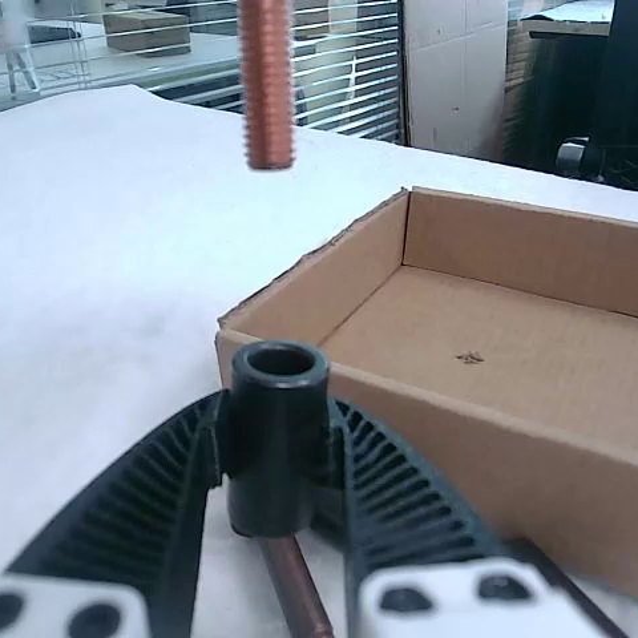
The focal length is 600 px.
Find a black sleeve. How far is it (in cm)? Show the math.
Location: (278, 431)
Edges: (273, 340), (273, 537)
Size in the image = 537 - 340 = 197 px
True size ≈ 4.2 cm
Depth = focal length · true size / size in the image = 600 · 4.2 / 197 = 12.8 cm
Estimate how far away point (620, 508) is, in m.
0.142
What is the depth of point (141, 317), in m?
0.261
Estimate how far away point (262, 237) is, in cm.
32.5
